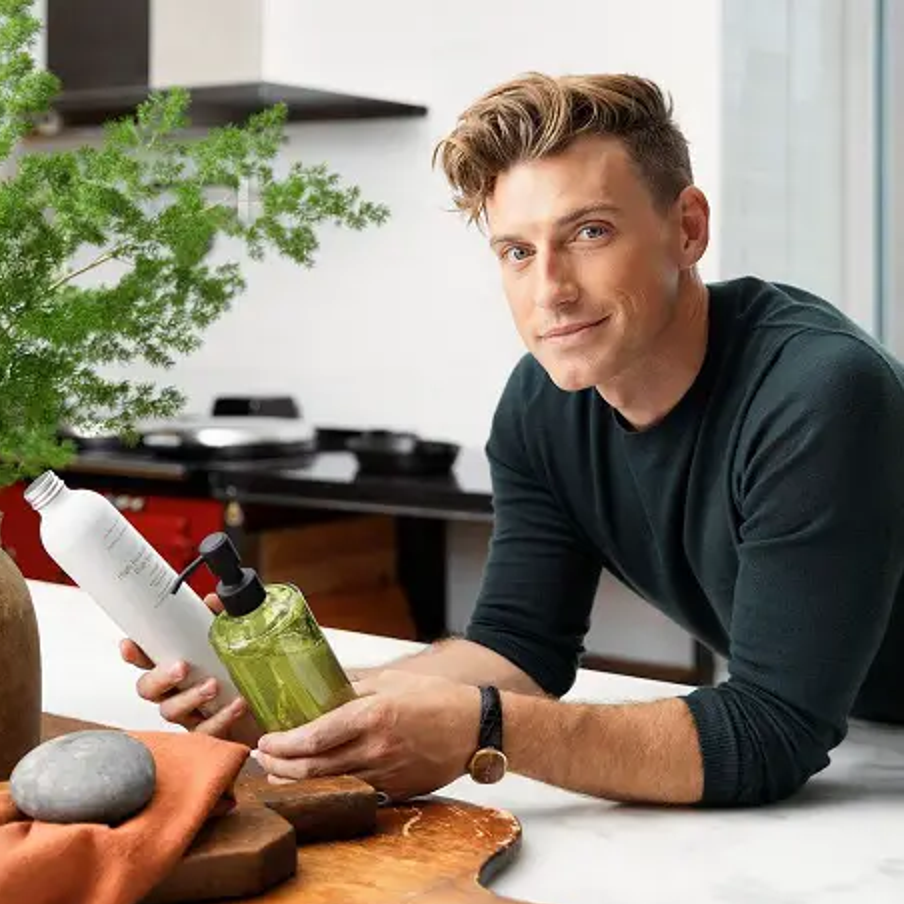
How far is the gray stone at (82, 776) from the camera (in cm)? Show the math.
Edges: (10, 775), (155, 778)
True size: about 9.6 cm
Size in the image = sqrt((155 - 10)^2 + (778 - 775)^2) = 145 px
Focal length: about 1680 px
Depth = focal length * true size / size in the image = 1680 * 9.6 / 145 = 111.2 cm
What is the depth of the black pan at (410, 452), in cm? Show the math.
Edges: (346, 446), (458, 455)
True size: about 23.9 cm
Size in the image = sqrt((458 - 346)^2 + (455 - 446)^2) = 112 px
Depth = focal length * true size / size in the image = 1680 * 23.9 / 112 = 358.5 cm
